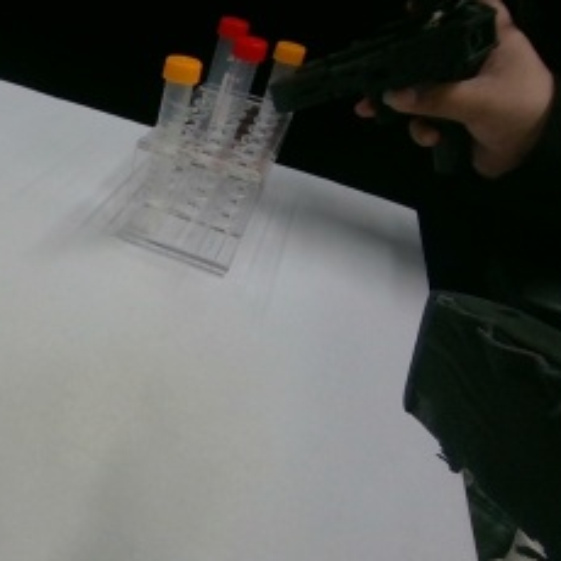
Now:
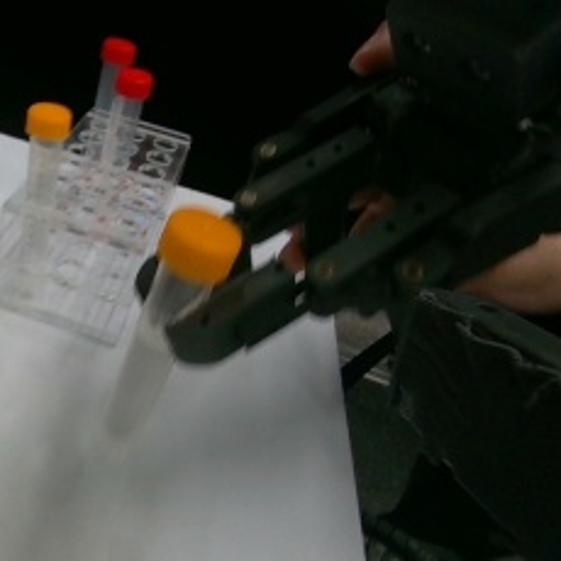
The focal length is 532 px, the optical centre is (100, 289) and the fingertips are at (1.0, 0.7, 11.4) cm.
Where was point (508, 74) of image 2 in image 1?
out of view
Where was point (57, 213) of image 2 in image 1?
[182, 150]
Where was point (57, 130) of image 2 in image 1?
[189, 75]
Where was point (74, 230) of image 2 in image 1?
[197, 165]
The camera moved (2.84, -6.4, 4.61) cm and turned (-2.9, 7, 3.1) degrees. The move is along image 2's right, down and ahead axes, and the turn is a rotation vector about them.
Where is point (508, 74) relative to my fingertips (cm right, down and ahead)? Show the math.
Match in image 1: out of view, so can't triangulate
Estimated depth ≈ 13.7 cm
Right of the camera ≈ 10.7 cm
Down from the camera ≈ -5.6 cm
Offset = (right, down, depth) - fingertips = (10.7, -5.6, 13.7) - (1.0, 0.7, 11.4) = (9.7, -6.3, 2.3) cm
Would closing now pinch that exact spot? no
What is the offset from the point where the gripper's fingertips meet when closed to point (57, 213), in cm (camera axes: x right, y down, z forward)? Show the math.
Match in image 1: (182, 150)
Lens distortion: small
Without the rotation = (182, 150) rotated by (2.9, -7, -3.1) degrees = (109, 120)
Disparity in y = 120 - 213 = -93 px
Pixels from centre = 120 - 289 = -169 px
Depth = (focal length × move down - pixels from centre × move ahead) / disparity = (532 × (-6.4) - (-169) × 4.61) / (-93) = (-3404.8 - (-779.09)) / (-93) = -2625.71 / (-93) = 28.2 cm
Right of the camera = (x - centre x) × depth / focal length = (57 - 100) × 28.2 / 532 = -2.3 cm
Down from the camera = (y - centre y) × depth / focal length = (213 - 289) × 28.2 / 532 = -4.0 cm
Offset = (right, down, depth) - fingertips = (-2.3, -4.0, 28.2) - (1.0, 0.7, 11.4) = (-3.3, -4.7, 16.8) cm
Would closing now pinch that exact spot? no
